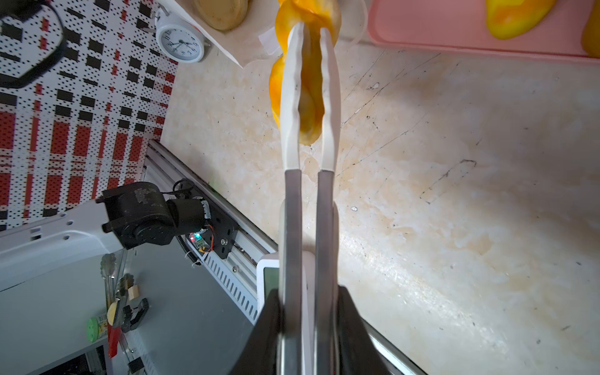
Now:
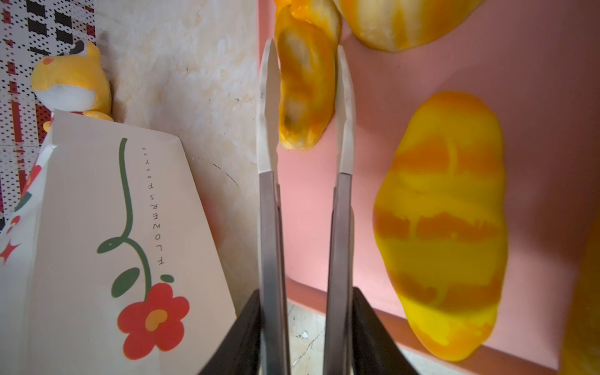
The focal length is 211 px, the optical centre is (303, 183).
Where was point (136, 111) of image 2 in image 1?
out of view
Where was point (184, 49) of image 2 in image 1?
out of view
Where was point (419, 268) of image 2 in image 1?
out of view
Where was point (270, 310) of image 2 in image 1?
moved
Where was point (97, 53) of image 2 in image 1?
out of view
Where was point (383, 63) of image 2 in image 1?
out of view
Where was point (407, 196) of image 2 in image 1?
out of view
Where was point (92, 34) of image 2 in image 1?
out of view
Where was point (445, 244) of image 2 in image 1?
out of view
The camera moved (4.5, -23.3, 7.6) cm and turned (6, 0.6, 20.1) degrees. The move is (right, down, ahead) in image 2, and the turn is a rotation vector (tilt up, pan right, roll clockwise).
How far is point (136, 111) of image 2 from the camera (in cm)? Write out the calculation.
In image 1: out of view, so can't triangulate
Depth ≈ 33.4 cm
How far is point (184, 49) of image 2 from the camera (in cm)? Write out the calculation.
In image 1: out of view, so can't triangulate
Depth ≈ 25.6 cm
